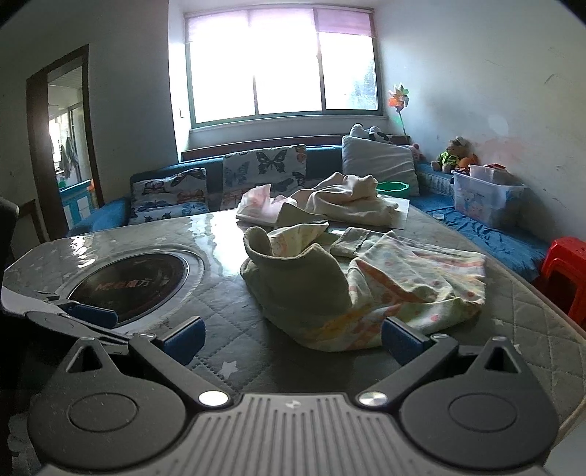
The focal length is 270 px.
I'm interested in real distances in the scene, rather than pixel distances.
**Question:** Checking: how far is the spot at pixel (222, 254) from the spot at pixel (376, 111)?
**Answer:** 9.7 ft.

**Question:** Estimate how far from the lens the spot at pixel (323, 126) is.
**Answer:** 8.5 ft.

**Question:** Please tell me the depth of the spot at pixel (355, 52) as seen from the camera.
**Answer:** 7.8 ft.

**Question:** The spot at pixel (222, 254) and the spot at pixel (434, 170): which of them is farther from the lens?
**Answer:** The spot at pixel (434, 170).

